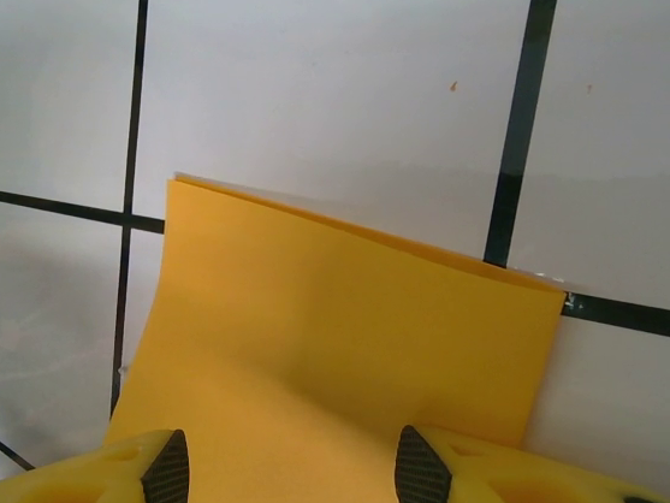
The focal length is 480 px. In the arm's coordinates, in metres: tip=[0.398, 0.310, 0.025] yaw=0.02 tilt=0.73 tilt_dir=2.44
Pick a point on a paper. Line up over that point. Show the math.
Paper: at (307, 333)
Where the gripper would land: (327, 434)
Gap right in the image ≈ -0.004 m
Gap up in the image ≈ 0.022 m
Image right, in the arm's axes = (cos(yaw), sin(yaw)) = (cos(0.02), sin(0.02)) = (1.000, 0.020)
Image up, in the arm's axes = (-sin(yaw), cos(yaw)) = (-0.020, 1.000)
Move = gap right × image right + gap up × image up = -0.004 × (1.000, 0.020) + 0.022 × (-0.020, 1.000) = (-0.004, 0.022) m
Goal = tip + move = (0.398, 0.310) + (-0.004, 0.022) = (0.394, 0.332) m
Length of the move = √((-0.004)² + 0.022²) = 0.022 m
Lined up to begin with (within 0.02 m)? 0.022 ≥ 0.02, so no
